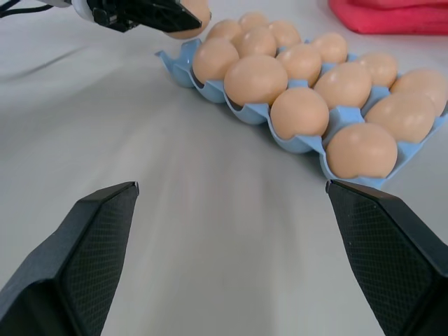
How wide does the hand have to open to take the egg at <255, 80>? 0.051 metres
